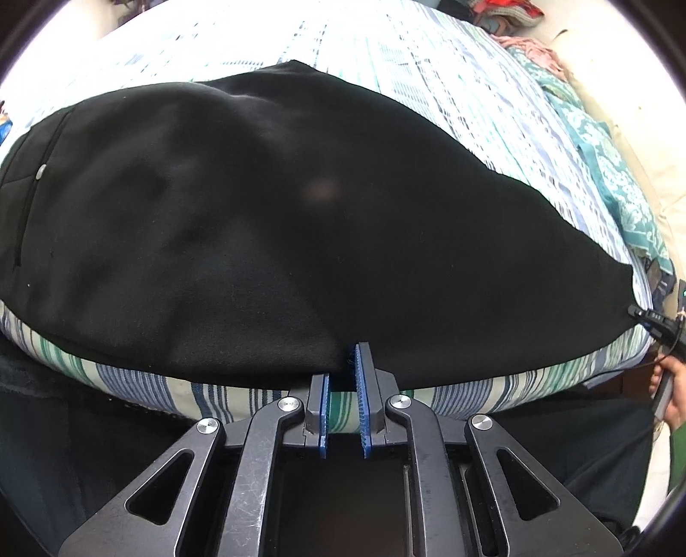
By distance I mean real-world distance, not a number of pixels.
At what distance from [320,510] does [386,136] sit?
0.867ft

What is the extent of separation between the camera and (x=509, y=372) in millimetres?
164

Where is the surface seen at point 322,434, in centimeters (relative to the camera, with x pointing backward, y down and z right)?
(-7.2, 4.6, -0.5)

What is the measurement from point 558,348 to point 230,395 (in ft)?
0.880

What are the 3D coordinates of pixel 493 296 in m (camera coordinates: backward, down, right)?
(-0.168, 0.009, 0.111)

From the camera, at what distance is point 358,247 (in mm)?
147

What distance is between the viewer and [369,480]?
136mm

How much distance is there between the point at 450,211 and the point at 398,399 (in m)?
0.143

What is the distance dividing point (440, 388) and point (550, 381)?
0.156 m

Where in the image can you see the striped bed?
[386, 52]

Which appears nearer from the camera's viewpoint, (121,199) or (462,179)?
(121,199)

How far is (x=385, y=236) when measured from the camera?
0.154 m

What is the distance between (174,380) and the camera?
106 mm

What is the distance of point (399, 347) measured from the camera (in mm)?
141

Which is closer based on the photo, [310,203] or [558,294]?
[310,203]

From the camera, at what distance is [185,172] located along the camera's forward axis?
0.412 ft

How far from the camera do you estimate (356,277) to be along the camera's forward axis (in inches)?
5.61
